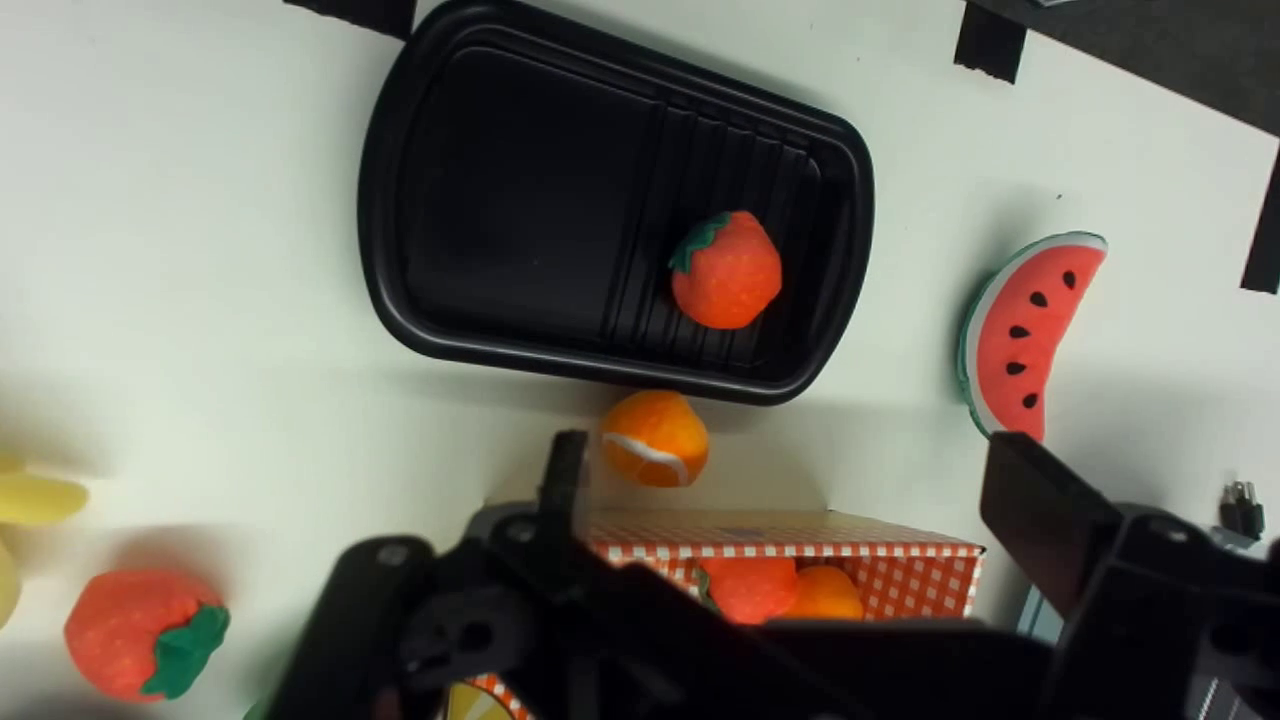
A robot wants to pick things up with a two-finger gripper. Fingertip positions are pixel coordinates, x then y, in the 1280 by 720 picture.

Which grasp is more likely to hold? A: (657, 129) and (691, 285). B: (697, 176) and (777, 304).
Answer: B

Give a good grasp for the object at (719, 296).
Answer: [[690, 341], [731, 188]]

